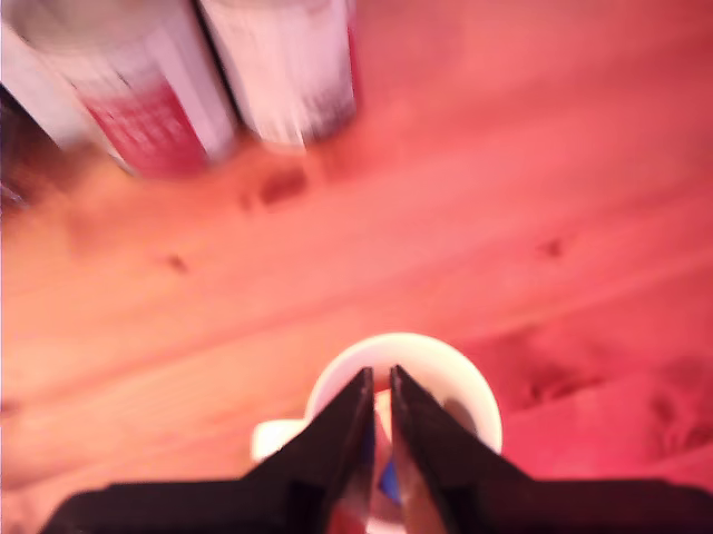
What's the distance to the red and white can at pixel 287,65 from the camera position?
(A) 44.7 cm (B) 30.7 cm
B
